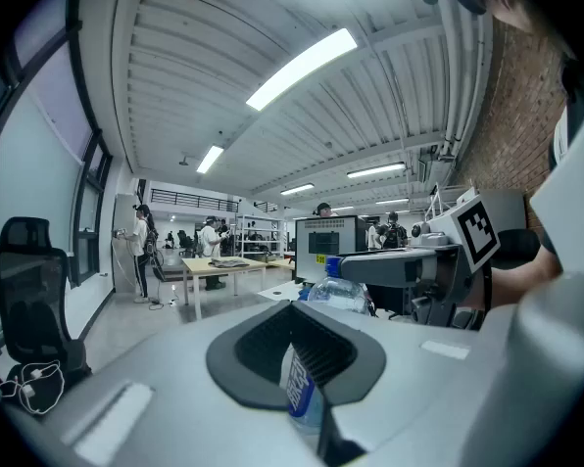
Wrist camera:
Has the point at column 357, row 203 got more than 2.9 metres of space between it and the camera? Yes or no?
yes

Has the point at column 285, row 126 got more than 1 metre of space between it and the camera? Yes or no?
yes

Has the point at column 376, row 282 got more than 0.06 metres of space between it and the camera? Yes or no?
yes

